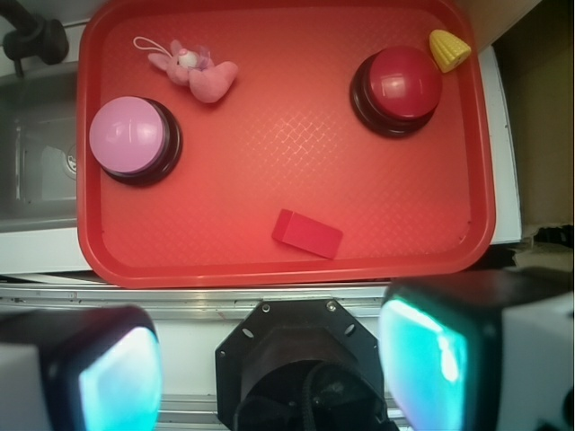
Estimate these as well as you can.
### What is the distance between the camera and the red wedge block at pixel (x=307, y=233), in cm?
I'd estimate 28.4 cm.

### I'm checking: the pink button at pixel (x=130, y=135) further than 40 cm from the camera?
no

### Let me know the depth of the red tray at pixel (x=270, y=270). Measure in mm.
I'd estimate 285 mm.

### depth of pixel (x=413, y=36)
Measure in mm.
About 302 mm from the camera.

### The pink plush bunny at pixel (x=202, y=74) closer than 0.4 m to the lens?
yes

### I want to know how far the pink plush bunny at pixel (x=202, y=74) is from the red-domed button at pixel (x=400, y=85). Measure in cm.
~18.3 cm

